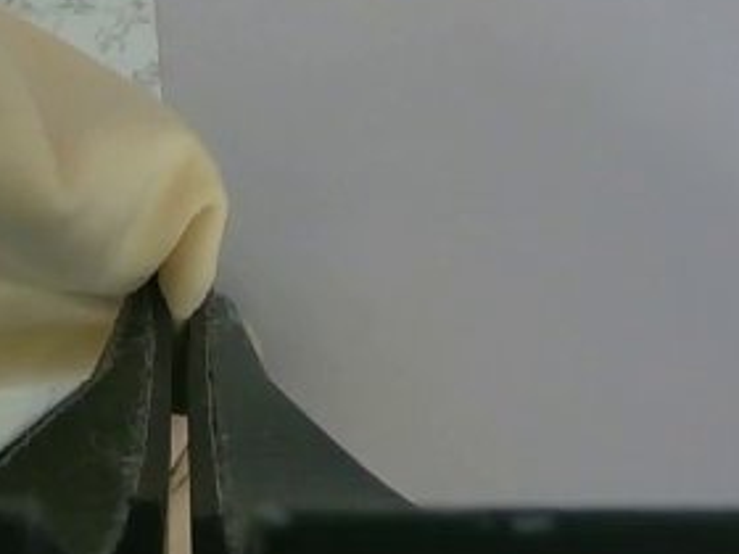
Which one is more distant from the lens: the spot at pixel <542, 526> or the spot at pixel <692, 349>?
spot at pixel <692, 349>
I want to know how far the spot at pixel <312, 80> is from the camera. (Unit: inches)
19.0
Report the depth value at the spot at pixel <336, 212>. (Unit: inches)
20.2
Find the distance between the spot at pixel <236, 360> and the camera. (Unit: inches)
4.5
Work out how far the spot at pixel <444, 170> is from the camera's viewpoint. (Unit: inches)
18.7
Along the viewing direction, how far away is the spot at pixel <497, 6>? (Unit: inches)
16.8
Quick check: how far is the spot at pixel <497, 6> from the spot at pixel <444, 170>? (Unit: inches)
3.2
